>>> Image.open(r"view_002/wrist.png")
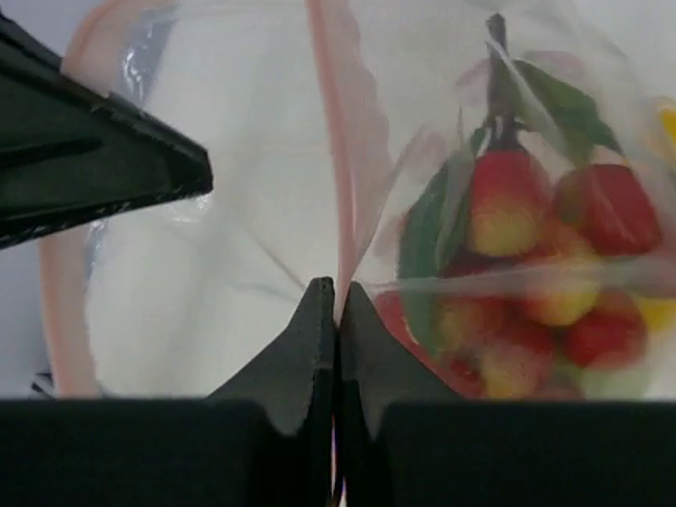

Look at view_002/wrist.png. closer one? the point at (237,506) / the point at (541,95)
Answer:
point at (237,506)
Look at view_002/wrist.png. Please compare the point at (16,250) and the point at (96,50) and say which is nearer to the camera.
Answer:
point at (96,50)
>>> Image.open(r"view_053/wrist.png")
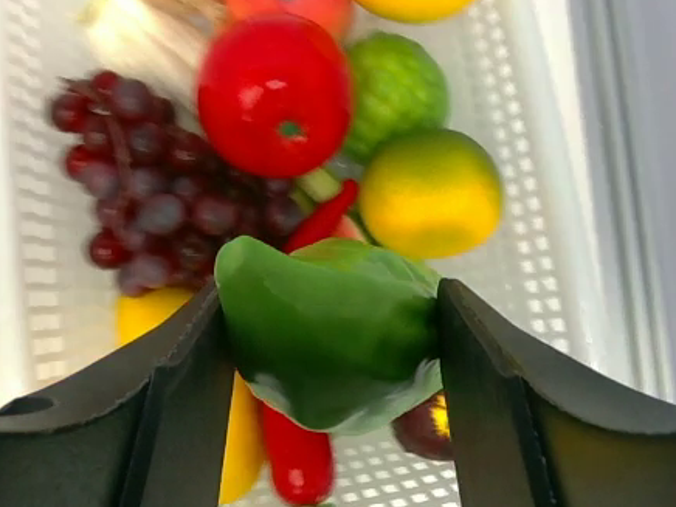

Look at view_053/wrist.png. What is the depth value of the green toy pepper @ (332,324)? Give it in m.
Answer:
0.12
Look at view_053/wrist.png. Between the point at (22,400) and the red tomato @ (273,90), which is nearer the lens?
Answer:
point at (22,400)
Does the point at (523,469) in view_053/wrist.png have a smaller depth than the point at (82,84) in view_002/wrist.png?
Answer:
yes
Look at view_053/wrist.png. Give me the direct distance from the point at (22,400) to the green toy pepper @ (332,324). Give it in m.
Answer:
0.06
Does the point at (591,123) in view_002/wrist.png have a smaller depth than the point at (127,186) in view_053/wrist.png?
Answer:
no
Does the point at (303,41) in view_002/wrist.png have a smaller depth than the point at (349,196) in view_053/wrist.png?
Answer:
no
